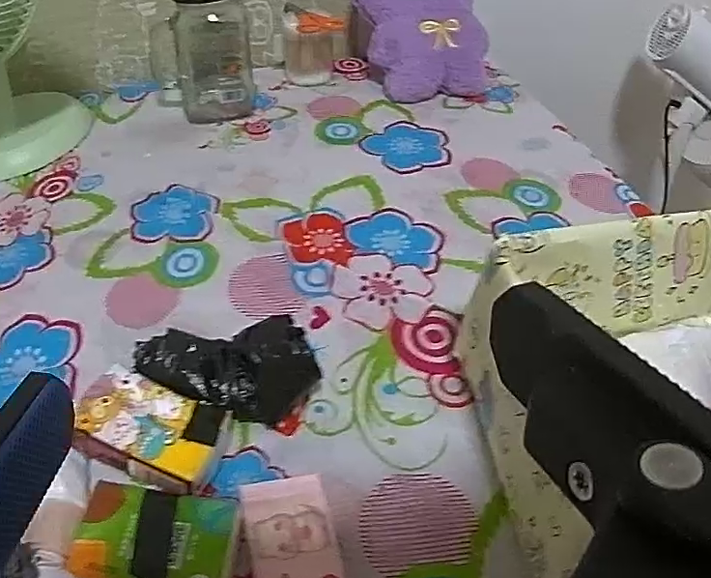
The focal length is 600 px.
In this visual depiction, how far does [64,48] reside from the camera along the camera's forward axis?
0.600 metres

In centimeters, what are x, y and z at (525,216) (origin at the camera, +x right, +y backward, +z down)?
(13.5, -45.6, -5.4)

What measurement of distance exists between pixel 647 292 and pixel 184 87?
452 mm

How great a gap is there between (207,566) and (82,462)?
0.322 feet

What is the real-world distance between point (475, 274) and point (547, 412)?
13.41 inches

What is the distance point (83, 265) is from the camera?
411 mm

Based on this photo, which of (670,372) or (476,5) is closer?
(670,372)

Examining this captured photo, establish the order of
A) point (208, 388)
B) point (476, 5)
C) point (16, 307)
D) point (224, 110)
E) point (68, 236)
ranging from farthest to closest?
point (476, 5) > point (224, 110) > point (68, 236) > point (16, 307) > point (208, 388)

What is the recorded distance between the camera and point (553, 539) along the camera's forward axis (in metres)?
0.219

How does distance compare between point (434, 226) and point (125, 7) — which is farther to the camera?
point (125, 7)

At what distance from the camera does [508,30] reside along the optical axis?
2.424 ft

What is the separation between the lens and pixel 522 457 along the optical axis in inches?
9.64

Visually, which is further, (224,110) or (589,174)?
(224,110)

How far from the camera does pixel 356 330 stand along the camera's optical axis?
37.1cm

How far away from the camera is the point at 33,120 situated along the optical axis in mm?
544

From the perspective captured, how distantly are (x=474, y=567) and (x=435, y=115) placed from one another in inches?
17.64

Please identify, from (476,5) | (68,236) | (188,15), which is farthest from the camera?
(476,5)

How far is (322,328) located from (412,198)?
15.4 cm

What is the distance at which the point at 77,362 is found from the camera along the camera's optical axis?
1.121 ft

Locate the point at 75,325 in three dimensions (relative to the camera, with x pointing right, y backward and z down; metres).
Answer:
(-0.185, -0.365, 0.028)

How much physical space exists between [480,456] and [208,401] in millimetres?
146

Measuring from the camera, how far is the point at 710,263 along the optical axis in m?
0.310

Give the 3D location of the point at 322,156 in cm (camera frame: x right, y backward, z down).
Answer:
(-2.9, -52.2, -11.8)
